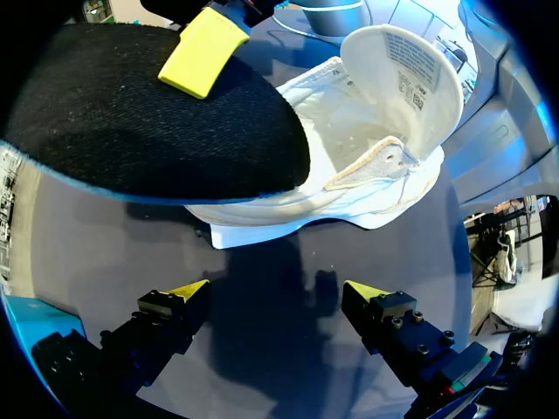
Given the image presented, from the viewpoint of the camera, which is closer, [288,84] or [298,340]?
[288,84]

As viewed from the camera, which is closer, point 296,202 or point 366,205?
point 296,202

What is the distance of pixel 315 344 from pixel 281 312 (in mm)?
50

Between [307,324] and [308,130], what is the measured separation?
0.175 metres

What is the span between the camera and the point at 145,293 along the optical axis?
0.143 meters

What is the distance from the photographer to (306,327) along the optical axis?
149 millimetres

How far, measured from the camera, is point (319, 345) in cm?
14.5

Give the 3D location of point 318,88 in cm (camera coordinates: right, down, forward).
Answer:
(2.8, -8.8, 10.6)

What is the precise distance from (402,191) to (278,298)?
14.8cm

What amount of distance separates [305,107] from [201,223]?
0.139 meters

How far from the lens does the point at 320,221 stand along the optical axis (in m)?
0.178

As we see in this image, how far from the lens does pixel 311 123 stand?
0.459ft

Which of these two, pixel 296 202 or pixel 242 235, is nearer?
pixel 296 202

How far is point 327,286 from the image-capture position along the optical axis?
0.162 meters

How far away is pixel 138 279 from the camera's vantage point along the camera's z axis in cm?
14.6

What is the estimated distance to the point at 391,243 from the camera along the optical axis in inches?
7.01

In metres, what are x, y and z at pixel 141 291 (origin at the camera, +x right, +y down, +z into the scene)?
(-0.145, 0.083, 0.143)

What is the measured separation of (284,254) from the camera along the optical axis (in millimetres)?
167

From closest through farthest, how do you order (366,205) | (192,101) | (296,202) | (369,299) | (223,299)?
(192,101), (369,299), (296,202), (366,205), (223,299)

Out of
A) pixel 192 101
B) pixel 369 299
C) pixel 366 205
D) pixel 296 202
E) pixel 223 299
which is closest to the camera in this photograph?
pixel 192 101

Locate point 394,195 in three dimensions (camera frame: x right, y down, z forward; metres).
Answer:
(0.099, -0.016, 0.135)

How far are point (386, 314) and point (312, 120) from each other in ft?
0.472
